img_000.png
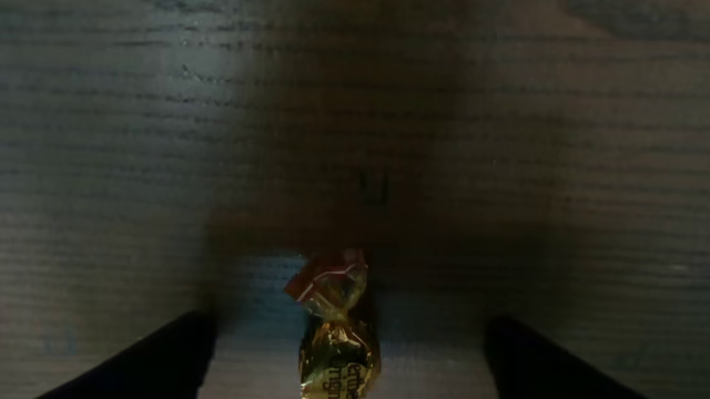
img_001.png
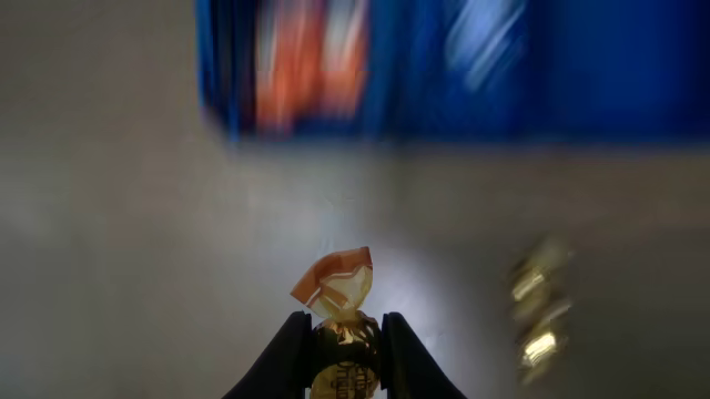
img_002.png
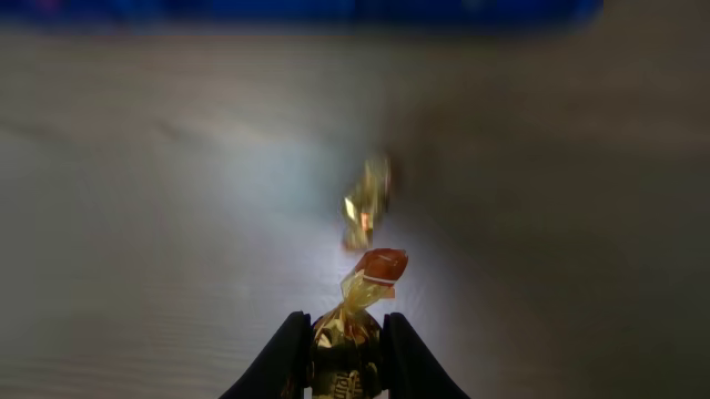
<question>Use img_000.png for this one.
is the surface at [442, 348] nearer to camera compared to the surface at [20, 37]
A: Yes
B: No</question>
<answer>B</answer>
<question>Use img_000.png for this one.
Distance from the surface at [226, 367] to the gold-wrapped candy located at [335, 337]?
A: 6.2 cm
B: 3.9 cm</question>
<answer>B</answer>
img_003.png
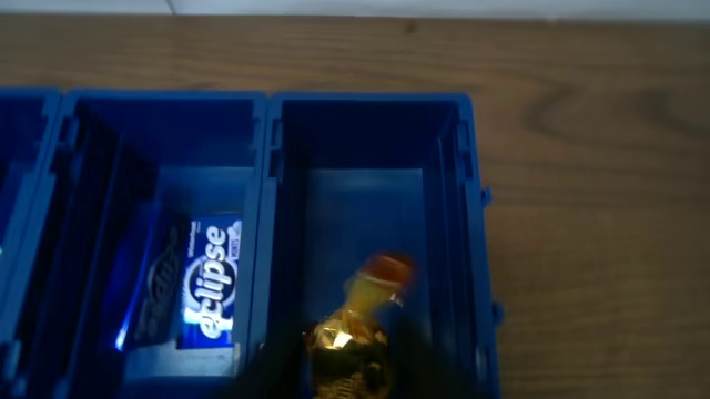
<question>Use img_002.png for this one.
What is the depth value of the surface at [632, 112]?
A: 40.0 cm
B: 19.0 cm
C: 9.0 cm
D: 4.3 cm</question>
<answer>B</answer>
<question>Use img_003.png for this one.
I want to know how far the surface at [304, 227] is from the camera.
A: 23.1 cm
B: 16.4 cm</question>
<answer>A</answer>
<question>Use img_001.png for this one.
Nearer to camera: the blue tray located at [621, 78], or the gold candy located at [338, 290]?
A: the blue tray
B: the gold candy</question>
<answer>B</answer>
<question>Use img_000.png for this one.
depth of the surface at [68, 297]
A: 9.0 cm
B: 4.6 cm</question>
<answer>A</answer>
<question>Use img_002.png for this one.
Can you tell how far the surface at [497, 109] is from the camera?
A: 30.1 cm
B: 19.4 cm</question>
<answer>B</answer>
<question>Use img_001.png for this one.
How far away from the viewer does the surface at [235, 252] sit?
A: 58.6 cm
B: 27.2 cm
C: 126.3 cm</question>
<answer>B</answer>
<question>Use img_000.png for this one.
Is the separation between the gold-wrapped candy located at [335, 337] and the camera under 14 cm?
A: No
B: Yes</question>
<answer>B</answer>
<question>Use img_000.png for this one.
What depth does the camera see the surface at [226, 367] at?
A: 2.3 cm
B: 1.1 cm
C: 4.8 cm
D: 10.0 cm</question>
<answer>D</answer>
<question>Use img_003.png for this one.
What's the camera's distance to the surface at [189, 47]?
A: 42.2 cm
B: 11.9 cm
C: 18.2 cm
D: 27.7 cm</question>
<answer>D</answer>
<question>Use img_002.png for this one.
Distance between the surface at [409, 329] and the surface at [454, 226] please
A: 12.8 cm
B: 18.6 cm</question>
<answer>A</answer>
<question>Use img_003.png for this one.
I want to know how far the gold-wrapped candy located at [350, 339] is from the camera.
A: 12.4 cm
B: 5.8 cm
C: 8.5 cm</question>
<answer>C</answer>
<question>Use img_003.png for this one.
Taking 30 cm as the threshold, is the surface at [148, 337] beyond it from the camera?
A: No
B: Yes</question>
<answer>A</answer>
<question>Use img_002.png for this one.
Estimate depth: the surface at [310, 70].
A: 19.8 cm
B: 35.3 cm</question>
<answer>A</answer>
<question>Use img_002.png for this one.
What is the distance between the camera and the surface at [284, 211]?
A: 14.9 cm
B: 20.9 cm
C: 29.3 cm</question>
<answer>B</answer>
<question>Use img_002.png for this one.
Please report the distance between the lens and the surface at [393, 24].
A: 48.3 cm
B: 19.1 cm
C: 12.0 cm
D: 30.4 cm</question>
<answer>B</answer>
